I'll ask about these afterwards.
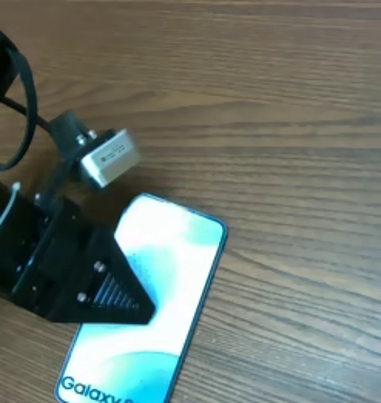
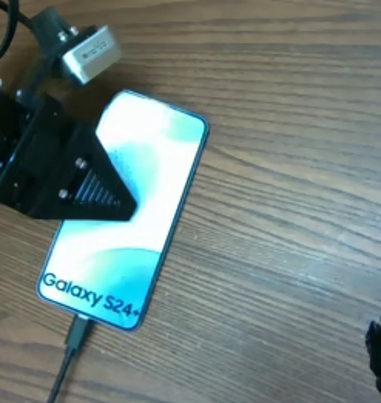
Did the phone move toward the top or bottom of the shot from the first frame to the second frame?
top
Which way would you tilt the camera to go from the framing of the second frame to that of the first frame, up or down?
up
